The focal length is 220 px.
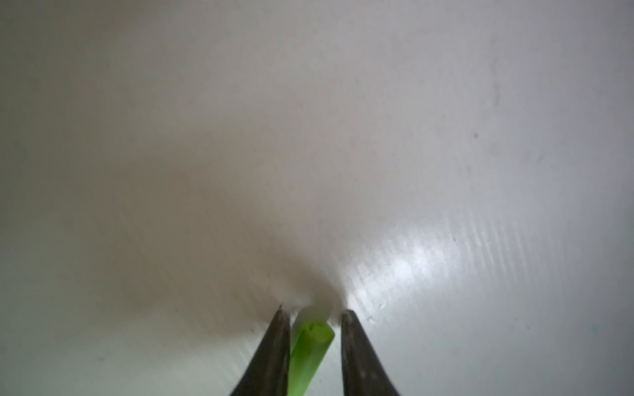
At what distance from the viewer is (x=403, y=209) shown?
9.0 cm

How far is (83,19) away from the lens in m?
0.070

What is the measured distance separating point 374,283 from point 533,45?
10.6cm

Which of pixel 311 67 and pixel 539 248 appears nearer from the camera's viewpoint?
pixel 311 67

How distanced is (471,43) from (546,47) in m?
0.031

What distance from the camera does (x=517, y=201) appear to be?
0.094 meters

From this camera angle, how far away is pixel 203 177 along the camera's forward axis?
0.268 ft

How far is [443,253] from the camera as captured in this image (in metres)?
0.096

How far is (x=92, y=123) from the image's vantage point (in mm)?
75

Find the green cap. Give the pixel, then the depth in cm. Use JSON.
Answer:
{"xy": [310, 353], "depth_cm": 8.8}

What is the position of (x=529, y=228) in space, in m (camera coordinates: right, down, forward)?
(0.094, 0.013, 0.097)

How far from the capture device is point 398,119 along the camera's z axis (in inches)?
3.26

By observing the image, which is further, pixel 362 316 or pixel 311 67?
pixel 362 316

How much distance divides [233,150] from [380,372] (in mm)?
82

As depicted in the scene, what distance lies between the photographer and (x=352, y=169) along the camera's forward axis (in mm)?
85

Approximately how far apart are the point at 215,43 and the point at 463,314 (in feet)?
0.479

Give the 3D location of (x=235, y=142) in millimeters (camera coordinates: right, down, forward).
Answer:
(-29, -19, 80)
